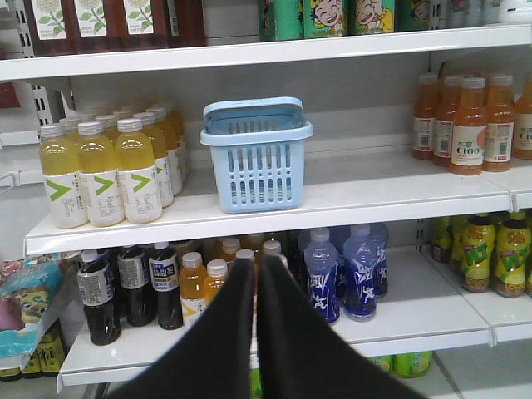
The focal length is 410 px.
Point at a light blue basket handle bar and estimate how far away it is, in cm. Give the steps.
Position in the image: (258, 137)
Opposite edges: (200, 139), (312, 130)
Apparent size = sqrt((312 - 200)^2 + (139 - 130)^2) = 112 px
True size ≈ 19.1 cm
Depth = focal length * true size / apparent size = 410 * 19.1 / 112 = 69.9 cm
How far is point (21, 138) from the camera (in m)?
0.993
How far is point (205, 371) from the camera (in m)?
0.064
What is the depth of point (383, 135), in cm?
107.3
